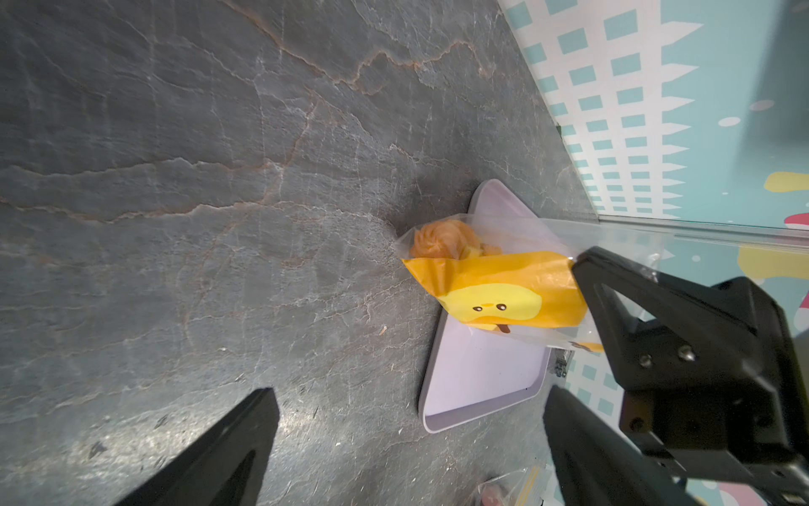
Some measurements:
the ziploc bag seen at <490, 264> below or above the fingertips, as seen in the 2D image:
above
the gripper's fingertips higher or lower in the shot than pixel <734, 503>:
higher
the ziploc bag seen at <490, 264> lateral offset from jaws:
5.8cm right
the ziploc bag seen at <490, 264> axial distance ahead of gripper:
11.0cm
